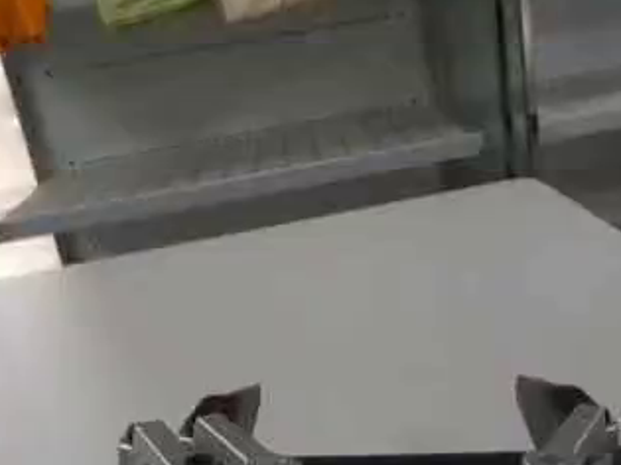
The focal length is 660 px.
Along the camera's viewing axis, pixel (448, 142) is 120.0 cm out.
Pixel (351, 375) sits 37.8 cm from the camera.
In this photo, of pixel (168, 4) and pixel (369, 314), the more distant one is pixel (168, 4).
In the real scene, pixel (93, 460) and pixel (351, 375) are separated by 14.5 cm, point to point.
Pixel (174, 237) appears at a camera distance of 157.3 cm.
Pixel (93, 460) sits 34.8 cm from the camera.
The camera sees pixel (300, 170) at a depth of 119.1 cm.
